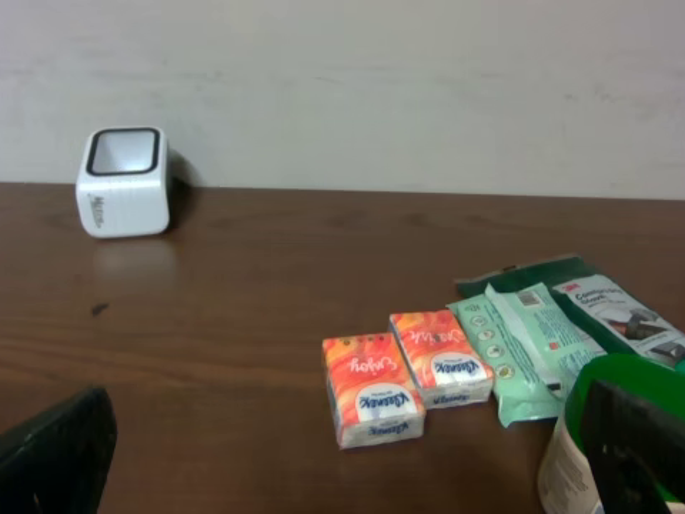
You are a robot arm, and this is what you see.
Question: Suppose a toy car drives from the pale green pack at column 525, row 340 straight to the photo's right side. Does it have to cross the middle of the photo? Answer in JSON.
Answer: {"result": "no"}

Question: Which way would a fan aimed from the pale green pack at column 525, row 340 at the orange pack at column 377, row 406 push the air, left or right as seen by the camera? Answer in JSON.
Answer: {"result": "left"}

